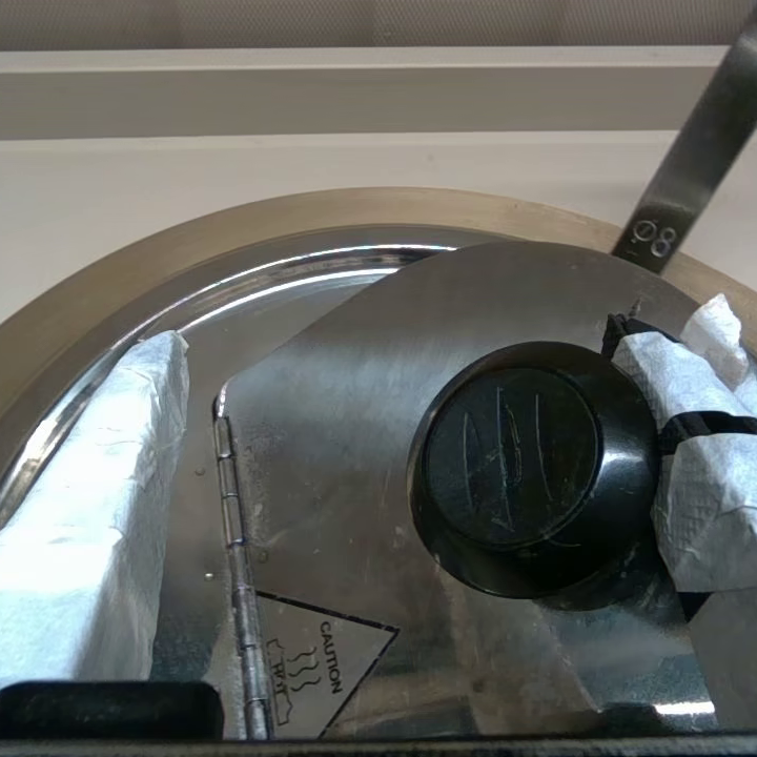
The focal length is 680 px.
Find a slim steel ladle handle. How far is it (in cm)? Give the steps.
Location: (752, 90)
Edges: (694, 109), (746, 141)
Apparent size = sqrt((746 - 694)^2 + (141 - 109)^2) = 61 px
Actual size: about 1.5 cm
Depth = focal length * actual size / apparent size = 680 * 1.5 / 61 = 16.7 cm
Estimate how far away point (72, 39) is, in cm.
27.0
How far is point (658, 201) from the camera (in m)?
0.175
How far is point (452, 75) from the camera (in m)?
0.253
